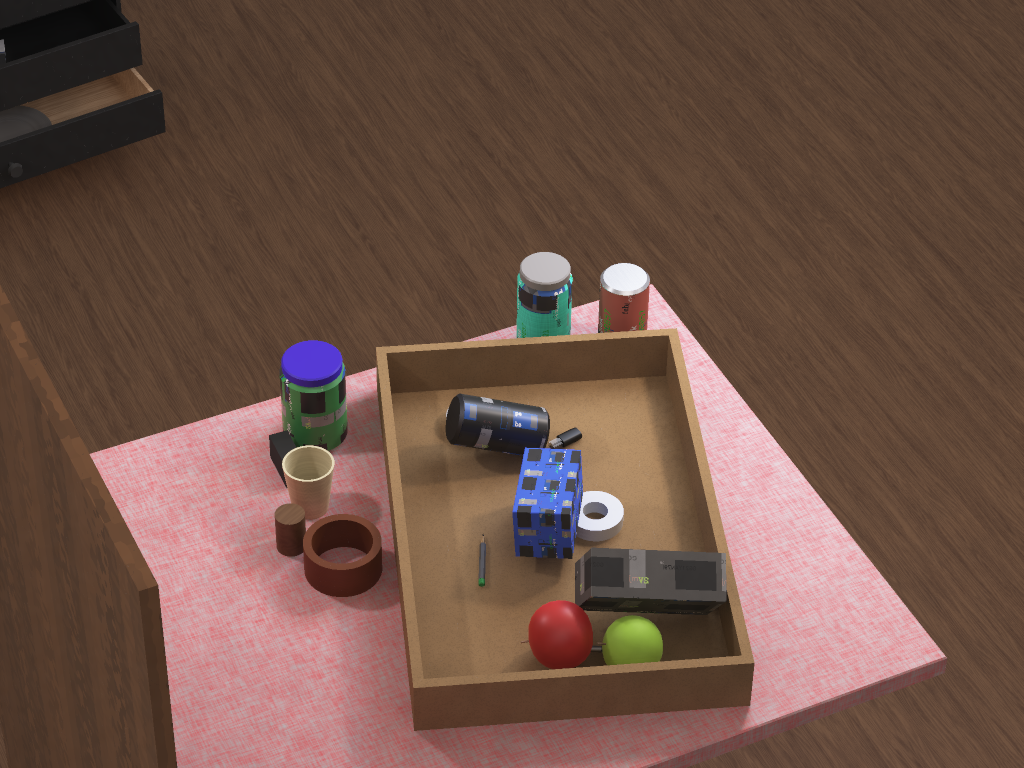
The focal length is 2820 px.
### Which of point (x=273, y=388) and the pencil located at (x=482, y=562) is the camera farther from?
Point (x=273, y=388).

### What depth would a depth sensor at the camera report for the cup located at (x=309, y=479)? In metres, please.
3.59 m.

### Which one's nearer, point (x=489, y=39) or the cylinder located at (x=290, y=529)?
The cylinder located at (x=290, y=529).

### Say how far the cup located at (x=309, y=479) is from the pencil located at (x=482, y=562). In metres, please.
0.26 m.

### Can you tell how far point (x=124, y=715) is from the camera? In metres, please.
2.98 m.

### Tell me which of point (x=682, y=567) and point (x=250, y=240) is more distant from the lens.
Point (x=250, y=240).

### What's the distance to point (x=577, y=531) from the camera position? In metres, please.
3.54 m.

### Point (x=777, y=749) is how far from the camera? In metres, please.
4.35 m.

